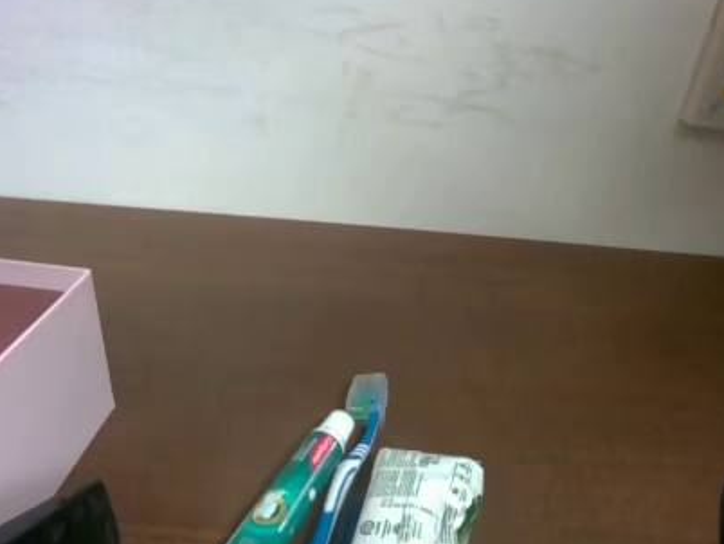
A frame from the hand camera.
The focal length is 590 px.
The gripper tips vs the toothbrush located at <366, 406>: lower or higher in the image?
lower

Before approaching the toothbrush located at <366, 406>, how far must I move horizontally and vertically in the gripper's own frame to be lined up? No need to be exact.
1 in to the left, then 5 in down

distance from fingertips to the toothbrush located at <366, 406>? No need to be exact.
about 10 in

